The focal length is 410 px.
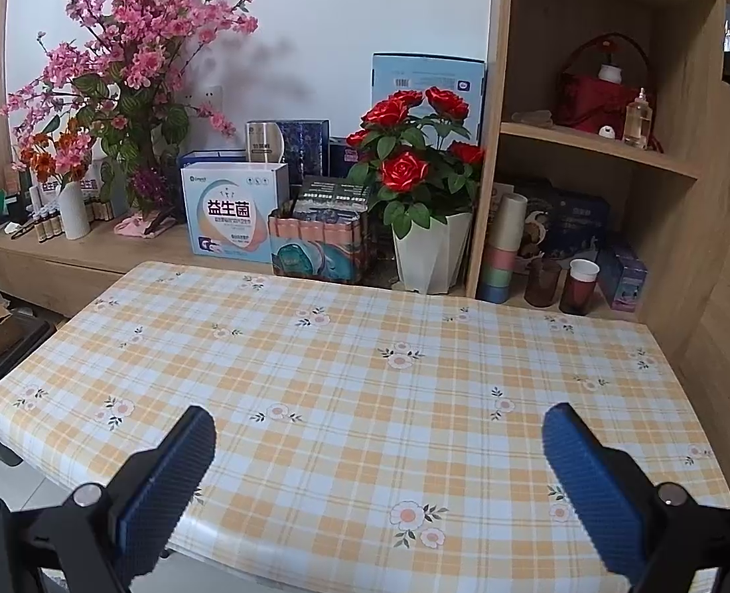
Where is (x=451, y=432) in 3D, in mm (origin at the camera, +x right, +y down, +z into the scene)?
(113, 180, 510)

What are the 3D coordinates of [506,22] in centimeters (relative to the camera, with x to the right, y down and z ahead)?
(22.5, -44.7, 52.8)

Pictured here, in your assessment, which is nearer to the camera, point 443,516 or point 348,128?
point 443,516

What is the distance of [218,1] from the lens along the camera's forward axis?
928mm

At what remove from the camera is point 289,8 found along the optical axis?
914 mm

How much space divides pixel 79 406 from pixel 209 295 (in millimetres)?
359

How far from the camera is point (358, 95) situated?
1006 millimetres

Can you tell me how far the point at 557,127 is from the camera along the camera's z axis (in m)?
0.642

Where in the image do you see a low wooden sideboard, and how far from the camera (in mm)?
(69, 256), 1056 mm

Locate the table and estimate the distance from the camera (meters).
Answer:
(367,389), 0.581 meters

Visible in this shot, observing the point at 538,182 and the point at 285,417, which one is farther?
the point at 538,182

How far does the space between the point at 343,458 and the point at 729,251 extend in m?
0.829

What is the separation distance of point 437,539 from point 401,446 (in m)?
0.139

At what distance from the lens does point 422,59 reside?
84.2cm

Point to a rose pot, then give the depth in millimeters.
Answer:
(427, 183), 721 millimeters

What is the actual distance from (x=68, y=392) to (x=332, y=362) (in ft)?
1.468

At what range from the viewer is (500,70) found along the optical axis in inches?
22.61

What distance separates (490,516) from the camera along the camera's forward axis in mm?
399

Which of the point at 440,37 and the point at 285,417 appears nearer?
the point at 285,417

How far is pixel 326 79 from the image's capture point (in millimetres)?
1002
